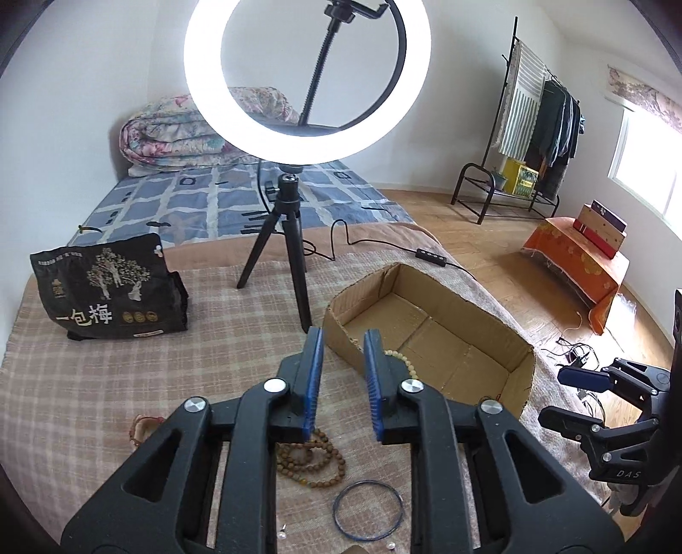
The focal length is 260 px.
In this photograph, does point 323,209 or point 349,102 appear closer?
point 323,209

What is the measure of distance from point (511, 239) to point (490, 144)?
0.70 meters

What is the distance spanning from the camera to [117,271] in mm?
223

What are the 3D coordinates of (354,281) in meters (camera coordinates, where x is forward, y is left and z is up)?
(0.448, -0.021, -0.021)

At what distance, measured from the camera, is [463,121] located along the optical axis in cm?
171.5

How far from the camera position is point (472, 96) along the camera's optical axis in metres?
1.58

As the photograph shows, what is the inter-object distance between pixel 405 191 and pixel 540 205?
1.97 m

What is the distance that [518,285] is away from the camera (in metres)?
1.14

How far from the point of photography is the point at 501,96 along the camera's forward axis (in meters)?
1.28

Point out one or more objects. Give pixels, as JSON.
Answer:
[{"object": "brown wooden bead strand", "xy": [310, 462]}, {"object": "thin dark blue ring", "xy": [368, 509]}]

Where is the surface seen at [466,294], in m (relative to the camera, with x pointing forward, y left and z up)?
(0.463, -0.238, -0.049)

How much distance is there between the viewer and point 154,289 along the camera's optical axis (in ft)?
0.83

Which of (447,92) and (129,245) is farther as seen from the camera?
(447,92)

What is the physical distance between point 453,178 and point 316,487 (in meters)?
2.34

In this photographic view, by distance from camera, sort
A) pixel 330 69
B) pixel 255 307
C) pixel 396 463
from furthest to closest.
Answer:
pixel 330 69 → pixel 255 307 → pixel 396 463

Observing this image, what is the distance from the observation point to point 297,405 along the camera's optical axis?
0.07 metres

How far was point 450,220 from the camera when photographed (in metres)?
1.64

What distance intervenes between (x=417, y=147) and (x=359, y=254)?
5.284 feet
